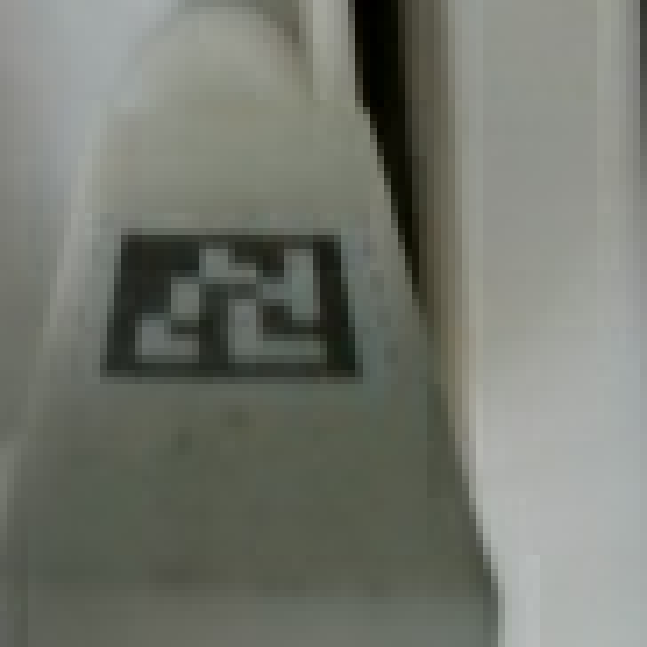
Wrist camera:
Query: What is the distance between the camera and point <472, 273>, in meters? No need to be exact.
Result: 0.14 m.
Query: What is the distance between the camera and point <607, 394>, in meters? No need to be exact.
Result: 0.14 m.
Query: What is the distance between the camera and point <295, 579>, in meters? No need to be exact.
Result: 0.07 m.
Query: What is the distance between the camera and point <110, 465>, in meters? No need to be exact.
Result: 0.07 m.
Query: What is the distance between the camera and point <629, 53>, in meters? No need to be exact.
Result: 0.13 m.
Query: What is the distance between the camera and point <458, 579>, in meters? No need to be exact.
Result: 0.07 m.
